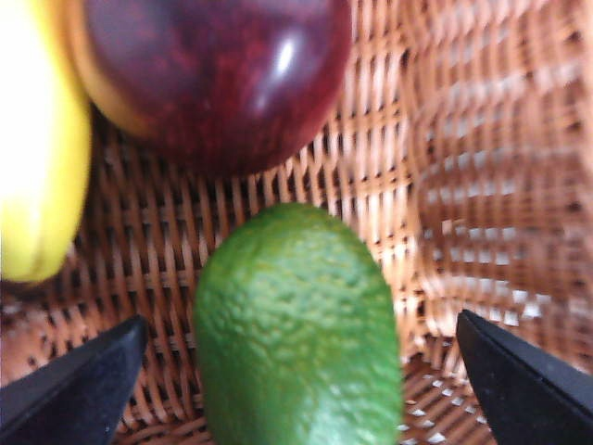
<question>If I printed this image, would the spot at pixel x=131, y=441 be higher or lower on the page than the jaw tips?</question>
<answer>Lower</answer>
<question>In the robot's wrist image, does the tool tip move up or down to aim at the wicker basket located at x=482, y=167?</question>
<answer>Up</answer>
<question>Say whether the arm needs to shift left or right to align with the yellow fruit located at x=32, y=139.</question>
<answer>Left</answer>
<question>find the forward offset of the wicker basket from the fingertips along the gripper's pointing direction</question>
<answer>0.8 inches</answer>
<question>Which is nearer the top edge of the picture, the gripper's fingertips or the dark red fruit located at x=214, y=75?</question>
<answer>The dark red fruit located at x=214, y=75</answer>
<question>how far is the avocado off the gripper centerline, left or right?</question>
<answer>Left: 0.1 inches</answer>
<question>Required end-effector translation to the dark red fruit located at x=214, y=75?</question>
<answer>Left: 0.8 inches, up: 2.7 inches, back: 0.6 inches</answer>
